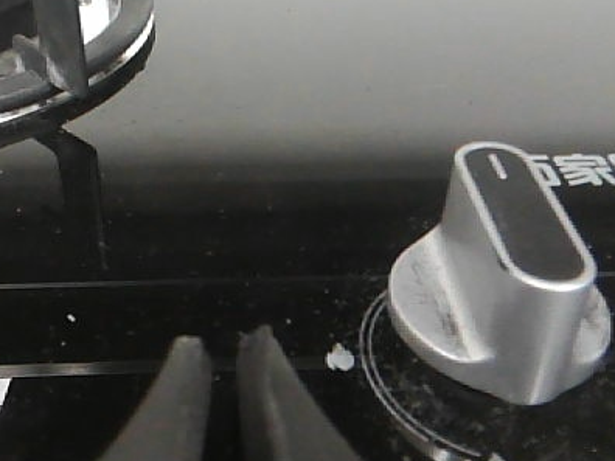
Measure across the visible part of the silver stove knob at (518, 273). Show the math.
Actual size ≈ 3.8 cm
Opposite edges: (459, 380), (558, 202)
Apparent size = √((558 − 459)² + (380 − 202)²) = 204 px
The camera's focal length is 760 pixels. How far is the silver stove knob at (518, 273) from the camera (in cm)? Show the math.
Distance = focal length × actual size ÷ apparent size = 760 × 3.8 ÷ 204 = 14.2 cm
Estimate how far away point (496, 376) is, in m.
0.140
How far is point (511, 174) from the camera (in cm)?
14.9
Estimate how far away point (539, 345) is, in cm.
13.2
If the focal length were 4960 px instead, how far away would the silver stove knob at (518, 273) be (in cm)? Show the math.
Distance = focal length × actual size ÷ apparent size = 4960 × 3.8 ÷ 204 = 92.4 cm
